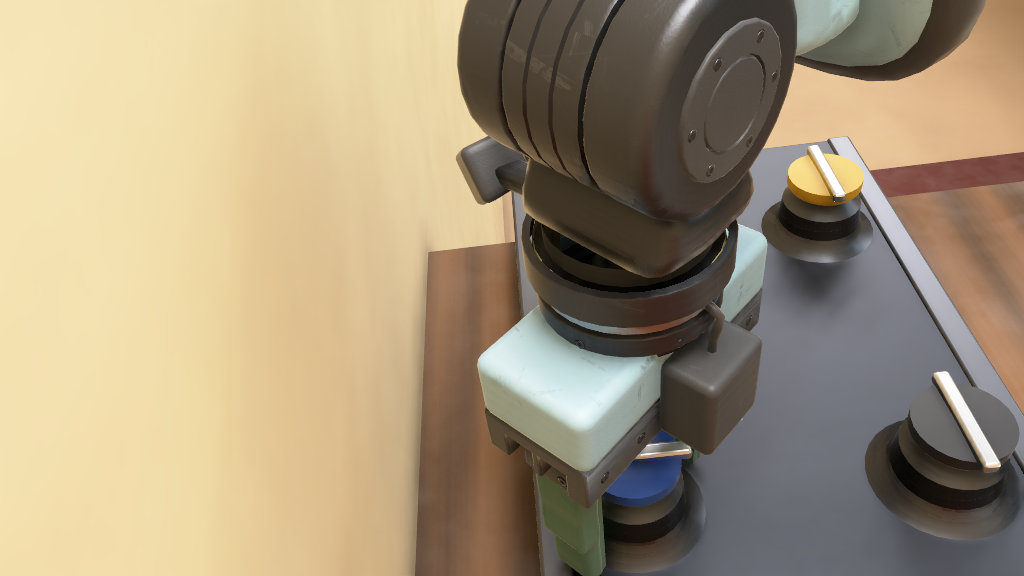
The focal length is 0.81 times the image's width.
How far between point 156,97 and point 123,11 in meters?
0.02

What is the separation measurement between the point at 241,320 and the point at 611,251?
10.7 cm

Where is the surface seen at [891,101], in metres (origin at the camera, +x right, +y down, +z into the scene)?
(0.932, -0.458, 2.040)

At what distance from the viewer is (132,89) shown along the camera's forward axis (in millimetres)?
176

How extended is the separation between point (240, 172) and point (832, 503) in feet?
0.95

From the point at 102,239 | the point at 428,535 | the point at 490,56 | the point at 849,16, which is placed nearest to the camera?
the point at 102,239

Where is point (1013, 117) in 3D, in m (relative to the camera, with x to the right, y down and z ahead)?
(1.169, -0.397, 1.936)

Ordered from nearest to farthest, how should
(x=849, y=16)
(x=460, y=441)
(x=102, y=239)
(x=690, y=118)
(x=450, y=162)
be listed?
(x=102, y=239) < (x=690, y=118) < (x=849, y=16) < (x=460, y=441) < (x=450, y=162)

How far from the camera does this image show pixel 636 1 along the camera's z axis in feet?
0.63

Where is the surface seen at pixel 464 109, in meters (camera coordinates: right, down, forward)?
(-0.063, -0.236, 1.098)

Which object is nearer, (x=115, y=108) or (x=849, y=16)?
(x=115, y=108)

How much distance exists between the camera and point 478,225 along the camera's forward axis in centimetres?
110.7

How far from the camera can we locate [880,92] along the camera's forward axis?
2.07 m

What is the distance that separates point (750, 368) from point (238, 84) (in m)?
0.19

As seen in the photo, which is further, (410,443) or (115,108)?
(410,443)

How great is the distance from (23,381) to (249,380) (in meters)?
0.10

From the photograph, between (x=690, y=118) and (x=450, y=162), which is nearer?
(x=690, y=118)

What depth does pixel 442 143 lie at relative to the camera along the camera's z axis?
0.78 metres

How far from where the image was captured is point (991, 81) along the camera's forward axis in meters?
2.05

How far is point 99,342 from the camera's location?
15.2cm

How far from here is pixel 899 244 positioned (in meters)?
0.49

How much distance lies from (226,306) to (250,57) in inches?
3.41

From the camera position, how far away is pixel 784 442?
1.311ft
